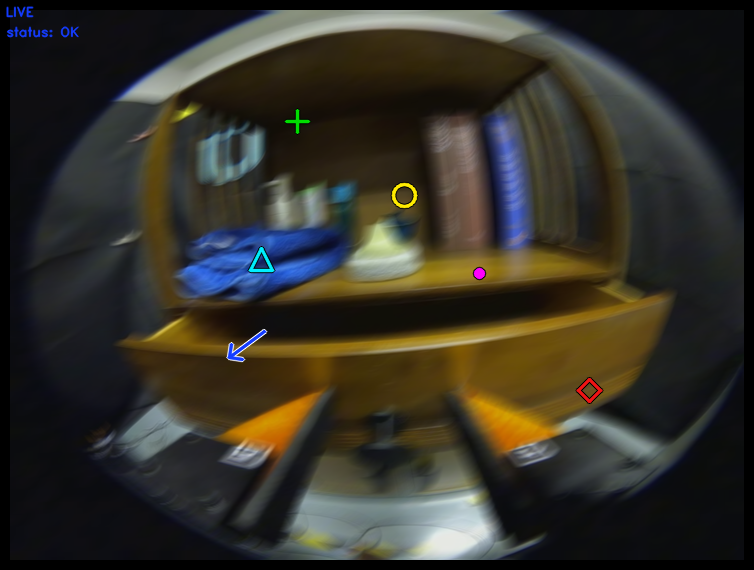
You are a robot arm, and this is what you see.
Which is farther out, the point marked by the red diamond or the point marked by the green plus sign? the point marked by the green plus sign
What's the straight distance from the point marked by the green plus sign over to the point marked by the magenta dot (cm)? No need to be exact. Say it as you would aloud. fifty-six centimetres
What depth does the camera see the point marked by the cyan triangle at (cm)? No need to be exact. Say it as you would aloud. twenty-three centimetres
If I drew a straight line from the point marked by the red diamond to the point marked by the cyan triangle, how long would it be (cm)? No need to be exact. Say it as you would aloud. thirty-three centimetres
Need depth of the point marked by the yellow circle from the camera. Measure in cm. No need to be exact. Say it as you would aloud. fifty-one centimetres
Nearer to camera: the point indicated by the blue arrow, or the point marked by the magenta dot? the point indicated by the blue arrow
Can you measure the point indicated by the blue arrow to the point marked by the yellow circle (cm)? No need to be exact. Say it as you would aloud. forty-nine centimetres
